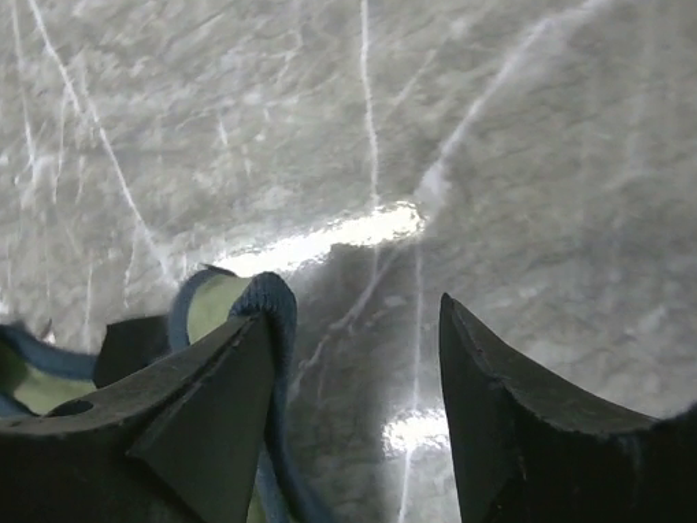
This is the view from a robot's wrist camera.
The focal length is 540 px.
Input: I want to know how far point x=388, y=208 is from the camera.
Output: The estimated depth of point x=388, y=208 from the camera is 23.9cm.
Input: Say how much deeper point x=537, y=154 sits than point x=236, y=419.
Output: Seen from the camera, point x=537, y=154 lies further off than point x=236, y=419 by about 10.7cm.
Input: If you stretched a string from point x=511, y=51 straight to point x=385, y=295, how long would it be?
Output: Measured point to point, point x=511, y=51 and point x=385, y=295 are 11.7cm apart.
Input: Which is farther away in this picture, point x=300, y=84 or point x=629, y=26?
Output: Of the pair point x=300, y=84 and point x=629, y=26, the one farther out is point x=300, y=84.
Input: i need the depth for point x=385, y=295
Output: In camera coordinates, point x=385, y=295 has a depth of 24.3cm.
Input: What depth does the camera see point x=511, y=51 at?
Output: The distance between the camera and point x=511, y=51 comes out to 21.6cm.
Input: Any idea how far point x=629, y=26 is from point x=388, y=208?
Output: A straight line from point x=629, y=26 to point x=388, y=208 would be 12.1cm long.
